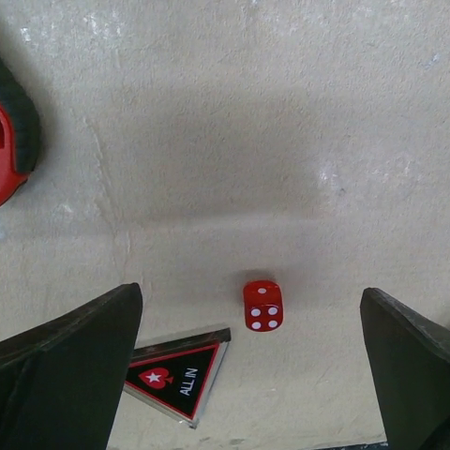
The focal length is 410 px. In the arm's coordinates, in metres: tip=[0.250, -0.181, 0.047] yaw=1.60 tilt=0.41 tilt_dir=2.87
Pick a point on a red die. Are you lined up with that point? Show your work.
Red die: pixel (263, 308)
Going straight down, the gripper lands at: (242, 242)
Gap right in the picture ~ 0.007 m
Gap up in the picture ~ -0.026 m
Picture right, in the arm's axes = (cos(yaw), sin(yaw)) = (cos(1.60), sin(1.60)) = (-0.029, 1.000)
Picture up, in the arm's axes = (-sin(yaw), cos(yaw)) = (-1.000, -0.029)
Move = gap right * picture right + gap up * picture up = 0.007 * (-0.029, 1.000) + (-0.026) * (-1.000, -0.029) = (0.026, 0.008) m
Goal = tip + move = (0.250, -0.181) + (0.026, 0.008) = (0.276, -0.173) m
Length of the move = sqrt(0.026**2 + 0.008**2) = 0.027 m
Lined up (within 0.02 m)? 0.027 >= 0.02, so no
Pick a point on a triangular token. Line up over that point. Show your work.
Triangular token: pixel (172, 369)
Going straight down, the gripper lands at: (242, 242)
Gap right in the picture ~ -0.038 m
Gap up in the picture ~ -0.069 m
Picture right, in the arm's axes = (cos(yaw), sin(yaw)) = (cos(1.60), sin(1.60)) = (-0.029, 1.000)
Picture up, in the arm's axes = (-sin(yaw), cos(yaw)) = (-1.000, -0.029)
Move = gap right * picture right + gap up * picture up = -0.038 * (-0.029, 1.000) + (-0.069) * (-1.000, -0.029) = (0.070, -0.036) m
Goal = tip + move = (0.250, -0.181) + (0.070, -0.036) = (0.320, -0.217) m
Length of the move = sqrt(0.070**2 + (-0.036)**2) = 0.079 m
Lined up before the move (within 0.02 m)? 0.079 >= 0.02, so no
